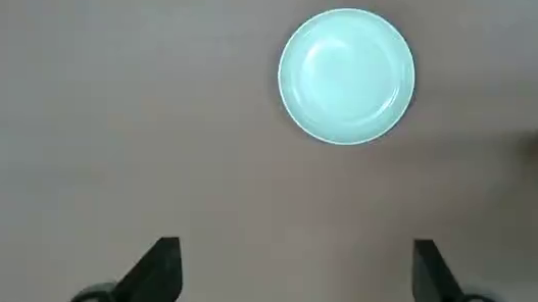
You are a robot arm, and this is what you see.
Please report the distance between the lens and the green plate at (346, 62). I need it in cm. approximately 59.4cm
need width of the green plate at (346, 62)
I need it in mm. approximately 201mm
